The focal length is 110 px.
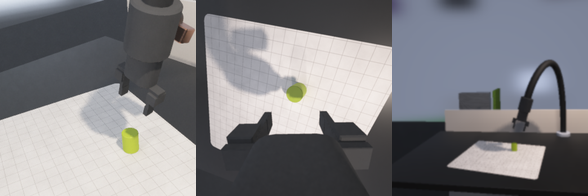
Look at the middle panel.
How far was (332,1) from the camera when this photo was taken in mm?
180

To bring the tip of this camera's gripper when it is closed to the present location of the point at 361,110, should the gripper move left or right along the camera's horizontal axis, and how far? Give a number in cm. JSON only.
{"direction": "right", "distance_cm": 13.0}

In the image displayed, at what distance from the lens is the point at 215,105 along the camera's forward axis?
324 millimetres

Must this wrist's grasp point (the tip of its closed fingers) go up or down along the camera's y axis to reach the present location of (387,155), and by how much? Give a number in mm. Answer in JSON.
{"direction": "down", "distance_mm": 97}

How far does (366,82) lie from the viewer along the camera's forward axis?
197mm

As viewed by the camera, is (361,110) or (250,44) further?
(250,44)

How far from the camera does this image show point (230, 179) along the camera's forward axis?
16.18 inches

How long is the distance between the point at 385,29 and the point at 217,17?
0.333m

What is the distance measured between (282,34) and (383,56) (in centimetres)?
18.5

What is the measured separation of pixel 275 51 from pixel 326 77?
0.119 metres

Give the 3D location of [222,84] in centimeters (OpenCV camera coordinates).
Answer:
(-19.3, -3.6, 29.3)

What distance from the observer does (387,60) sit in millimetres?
179

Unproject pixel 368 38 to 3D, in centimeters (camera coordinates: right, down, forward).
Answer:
(12.3, -9.8, 17.9)

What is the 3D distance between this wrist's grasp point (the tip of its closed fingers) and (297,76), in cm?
12.8

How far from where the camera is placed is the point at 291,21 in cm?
20.5

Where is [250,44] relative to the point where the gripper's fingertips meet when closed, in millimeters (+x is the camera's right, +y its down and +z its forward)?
(-99, -142, 119)

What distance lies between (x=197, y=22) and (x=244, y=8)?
13.8 cm

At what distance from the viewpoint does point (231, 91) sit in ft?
0.955

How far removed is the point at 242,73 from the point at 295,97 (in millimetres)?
155

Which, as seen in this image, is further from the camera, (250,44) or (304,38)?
(250,44)

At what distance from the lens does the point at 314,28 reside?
7.76 inches

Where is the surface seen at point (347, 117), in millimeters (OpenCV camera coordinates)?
(111, 39, 223)

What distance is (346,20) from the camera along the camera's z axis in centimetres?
18.1

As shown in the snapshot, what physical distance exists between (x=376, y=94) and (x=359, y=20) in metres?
0.129
